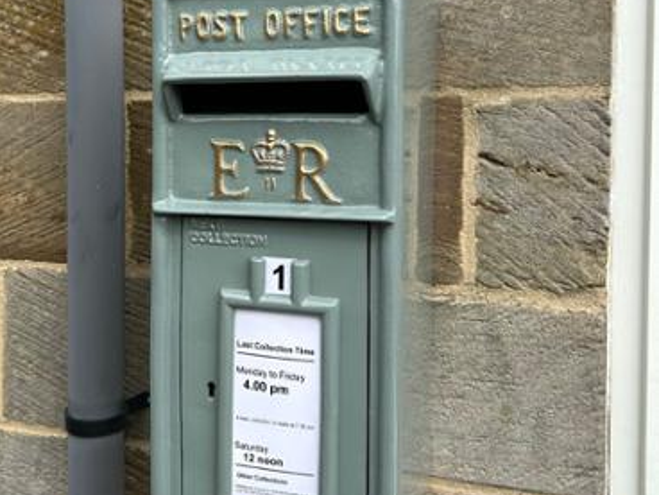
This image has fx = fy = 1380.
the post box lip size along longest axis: 0.7 feet.
